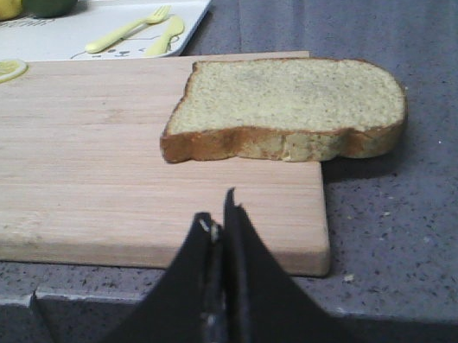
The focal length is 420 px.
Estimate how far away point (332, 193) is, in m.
0.23
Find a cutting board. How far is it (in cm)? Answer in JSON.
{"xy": [70, 172], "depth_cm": 25.1}
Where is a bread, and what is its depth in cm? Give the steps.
Position in the image: (285, 106)
Edge pixels: (173, 110), (406, 109)
Size in the image = sqrt((406 - 173)^2 + (110 - 109)^2) = 233 px
True size ≈ 13.7 cm
Depth = focal length * true size / size in the image = 420 * 13.7 / 233 = 24.7 cm
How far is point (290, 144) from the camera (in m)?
0.23
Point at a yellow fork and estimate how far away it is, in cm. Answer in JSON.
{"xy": [128, 28], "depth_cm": 51.9}
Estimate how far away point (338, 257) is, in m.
0.20
